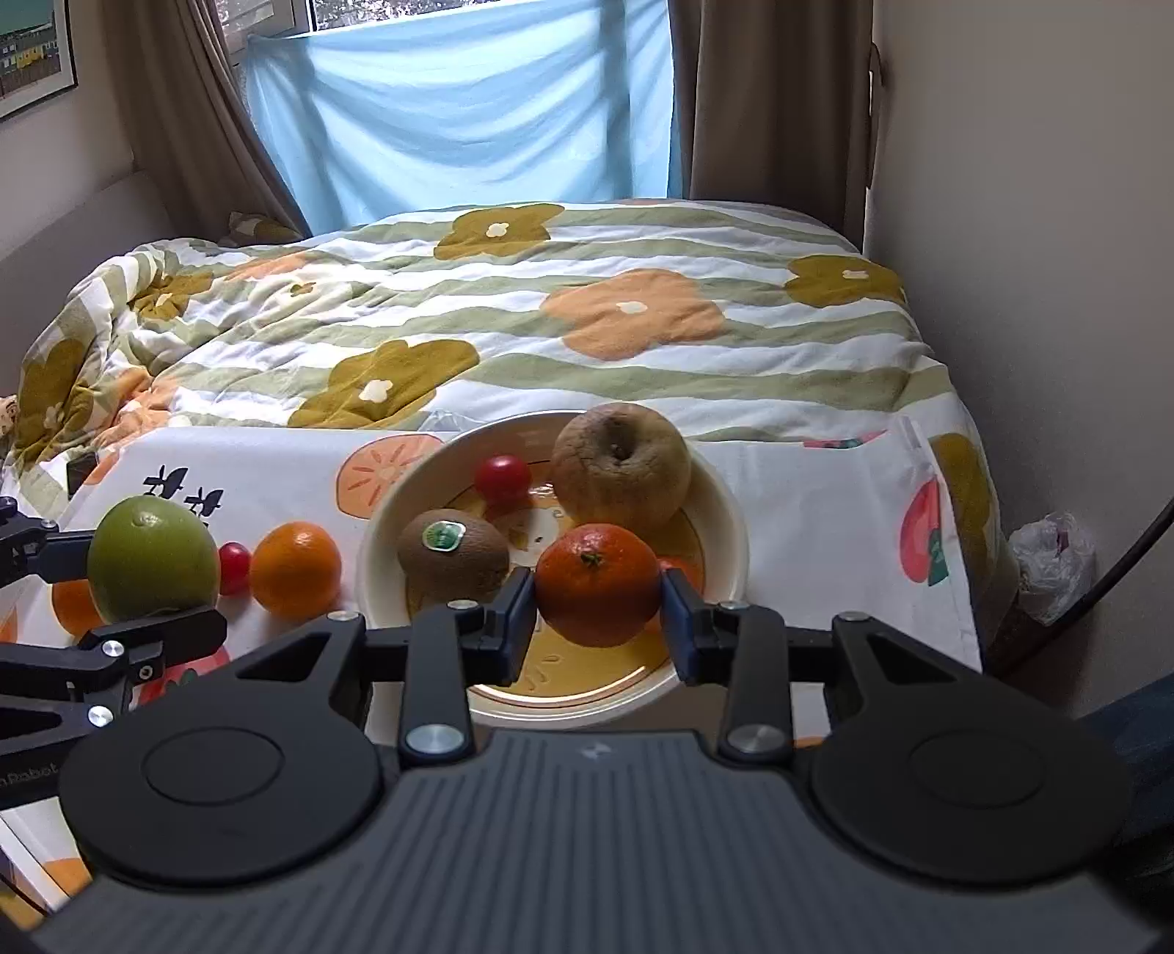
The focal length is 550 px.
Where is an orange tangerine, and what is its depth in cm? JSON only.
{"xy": [599, 584], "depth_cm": 12.5}
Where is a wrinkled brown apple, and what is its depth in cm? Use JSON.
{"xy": [621, 467], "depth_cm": 26.6}
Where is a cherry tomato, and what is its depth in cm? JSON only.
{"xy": [235, 567], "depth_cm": 28.2}
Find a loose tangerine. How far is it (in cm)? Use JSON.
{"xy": [296, 567], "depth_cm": 25.7}
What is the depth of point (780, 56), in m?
1.013
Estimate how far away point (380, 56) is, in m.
1.178
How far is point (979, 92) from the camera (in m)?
0.614
